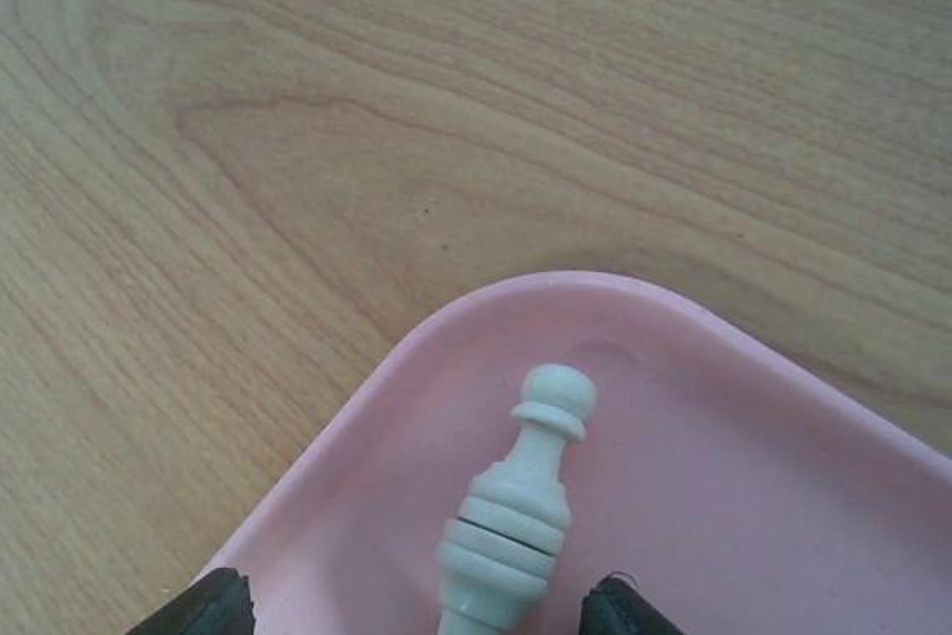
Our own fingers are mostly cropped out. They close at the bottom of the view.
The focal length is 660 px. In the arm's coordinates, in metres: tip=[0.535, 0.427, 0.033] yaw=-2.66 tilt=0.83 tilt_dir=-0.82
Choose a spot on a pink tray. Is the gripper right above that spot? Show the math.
Pink tray: pixel (781, 521)
Spot straight below the gripper: (426, 611)
Gap right in the image ≈ 0.051 m
Gap up in the image ≈ 0.013 m
Image right, in the arm's axes = (cos(yaw), sin(yaw)) = (cos(-2.66), sin(-2.66)) = (-0.886, -0.463)
Image up, in the arm's axes = (-sin(yaw), cos(yaw)) = (0.463, -0.886)
Move = gap right × image right + gap up × image up = 0.051 × (-0.886, -0.463) + 0.013 × (0.463, -0.886) = (-0.039, -0.035) m
Target = tip + move = (0.535, 0.427) + (-0.039, -0.035) = (0.496, 0.392) m
Distance to move = √((-0.039)² + (-0.035)²) = 0.052 m
Lined up (within 0.02 m)? 0.052 ≥ 0.02, so no
